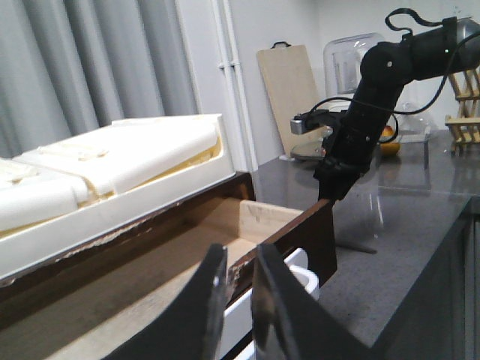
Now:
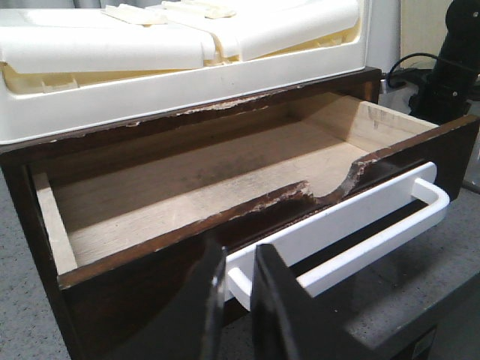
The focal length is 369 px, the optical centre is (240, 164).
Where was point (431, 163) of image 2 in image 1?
[299, 249]
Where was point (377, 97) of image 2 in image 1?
[253, 194]
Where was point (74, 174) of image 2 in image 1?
out of view
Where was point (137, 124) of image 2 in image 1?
[13, 281]
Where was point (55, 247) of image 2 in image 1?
out of view
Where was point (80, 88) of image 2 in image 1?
out of view
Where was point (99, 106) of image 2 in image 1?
out of view
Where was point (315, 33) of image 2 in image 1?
[182, 155]
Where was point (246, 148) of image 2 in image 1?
[145, 267]
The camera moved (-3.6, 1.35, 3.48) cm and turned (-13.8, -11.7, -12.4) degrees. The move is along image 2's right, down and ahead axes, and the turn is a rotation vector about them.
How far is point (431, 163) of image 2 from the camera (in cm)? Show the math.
In image 1: (299, 249)
Lens distortion: small
With the camera's turn undone = (299, 249) rotated by (13.8, 11.7, 12.4) degrees = (366, 180)
Shift in x = 366 − 431 = -65 px
Pixels from centre = 366 − 240 = 126 px
Depth = (focal length × move right − pixels from centre × move ahead) / shift = (369 × (-3.6) − 126 × 3.48) / (-65) = (-1328.4 − 438.48) / (-65) = -1766.88 / (-65) = 27.2 cm
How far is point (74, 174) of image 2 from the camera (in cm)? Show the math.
In image 1: out of view, so can't triangulate
Estimated depth ≈ 36.5 cm
